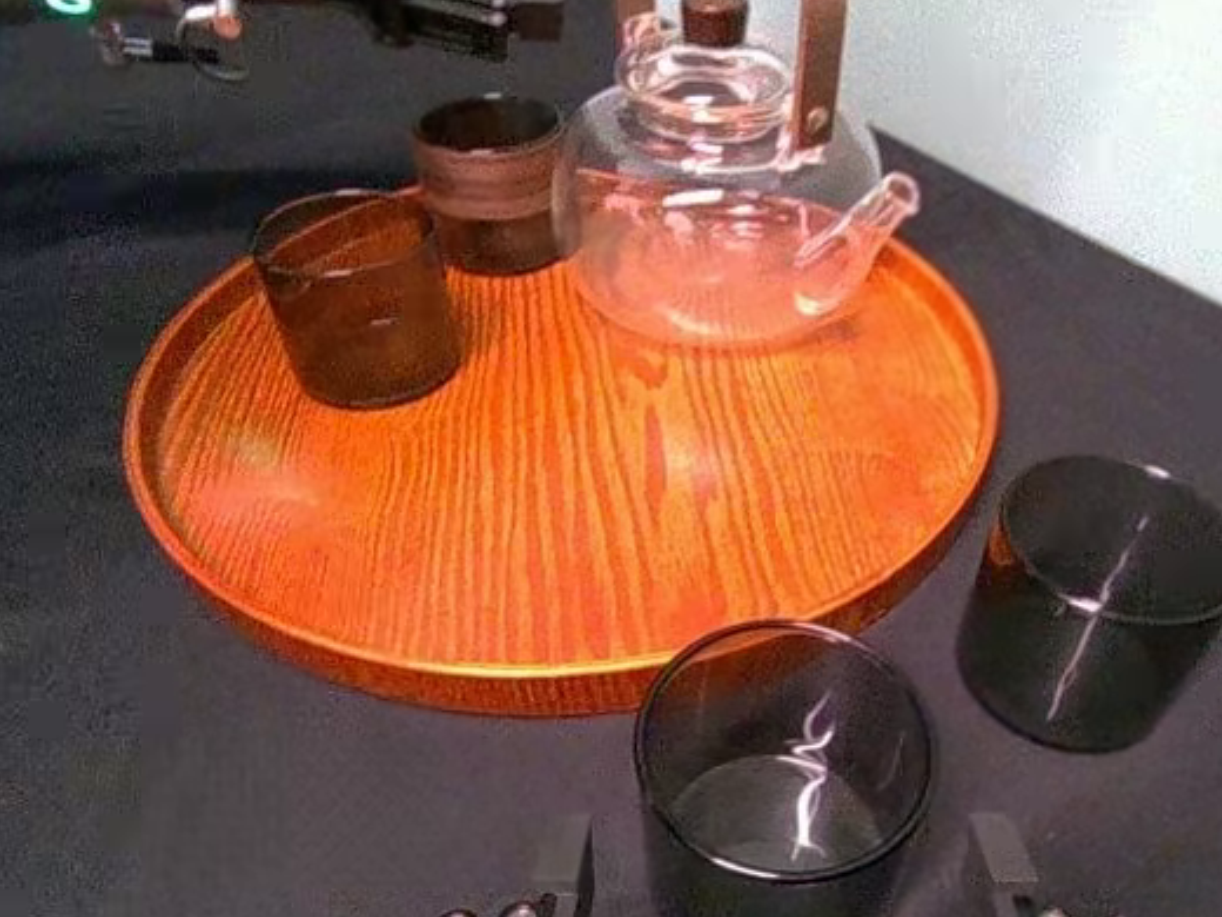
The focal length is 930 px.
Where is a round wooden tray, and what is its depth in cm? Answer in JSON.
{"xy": [504, 544], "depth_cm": 31.2}
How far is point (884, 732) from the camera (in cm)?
22.4
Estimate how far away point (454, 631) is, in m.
0.284
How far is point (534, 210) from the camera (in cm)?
41.2
